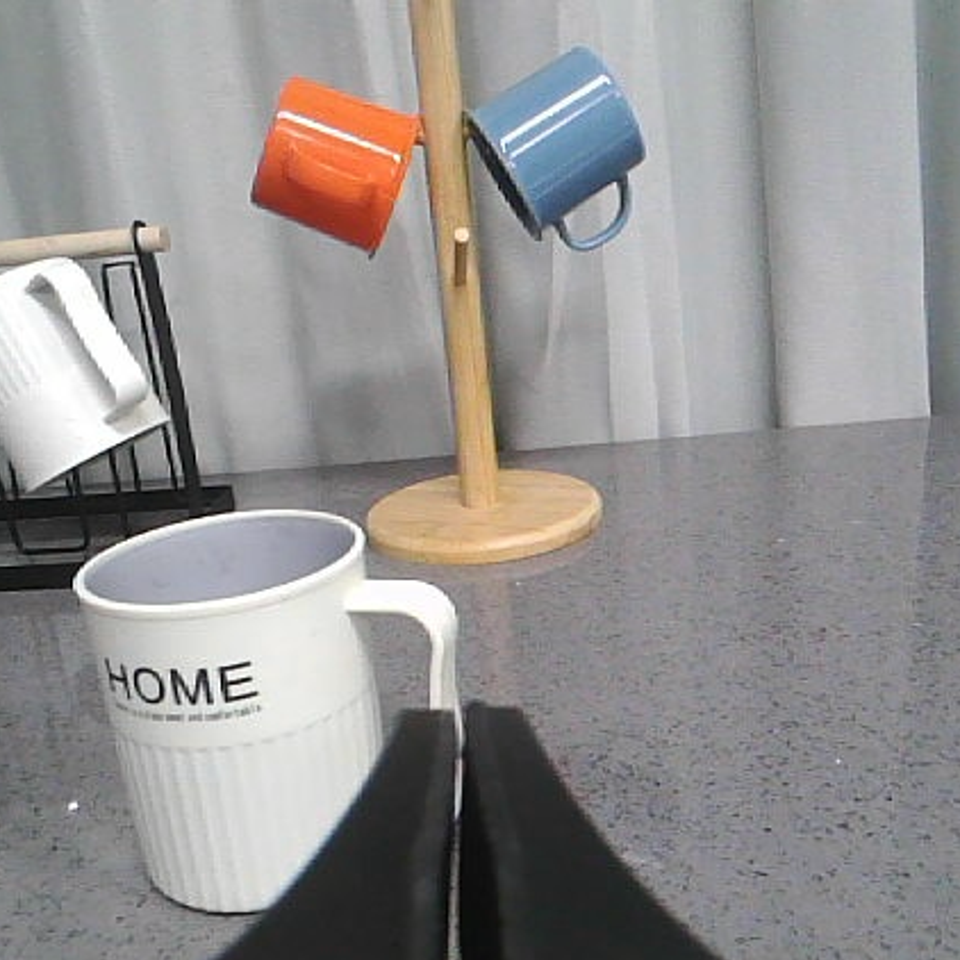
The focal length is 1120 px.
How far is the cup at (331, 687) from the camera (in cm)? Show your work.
Physical size: about 10.0 cm
Edge pixels: (118, 743), (455, 656)
Apparent size = sqrt((455 - 118)^2 + (743 - 656)^2) = 348 px
Depth = focal length * physical size / apparent size = 1120 * 10.0 / 348 = 32.2 cm
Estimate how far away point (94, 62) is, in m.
0.725
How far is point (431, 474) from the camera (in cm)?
76.1
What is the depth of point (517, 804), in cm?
9.1
